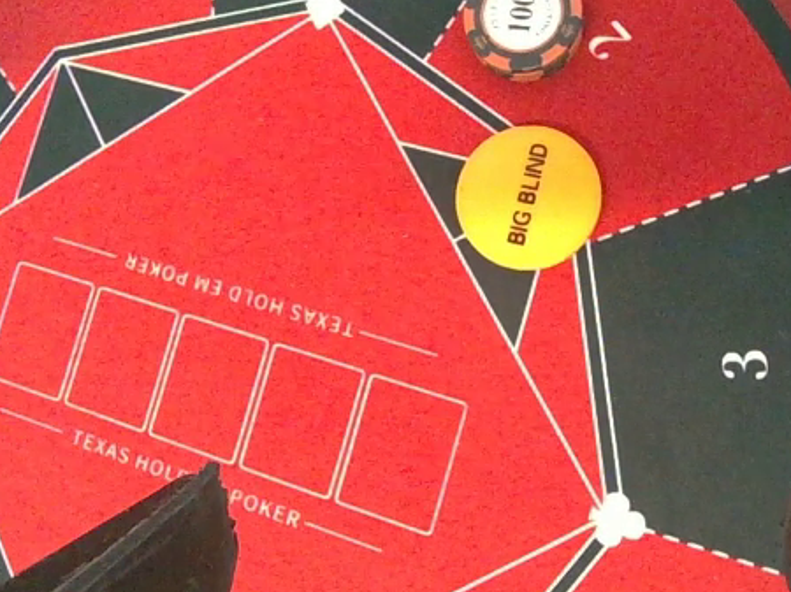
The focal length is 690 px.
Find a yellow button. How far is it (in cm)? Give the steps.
Position in the image: (531, 192)
Opposite edges: (456, 197), (600, 197)
Span in the image = 600 - 456 = 144 px
Real span ≈ 4.8 cm
Distance from the camera = focal length · real span / span in the image = 690 · 4.8 / 144 = 23.0 cm
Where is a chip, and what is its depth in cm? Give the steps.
Position in the image: (522, 13)
Opposite edges: (463, 19), (582, 19)
Span in the image = 582 - 463 = 119 px
Real span ≈ 4.0 cm
Distance from the camera = focal length · real span / span in the image = 690 · 4.0 / 119 = 23.2 cm
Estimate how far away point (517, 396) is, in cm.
22.7
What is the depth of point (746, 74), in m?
0.225
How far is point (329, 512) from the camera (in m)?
0.233
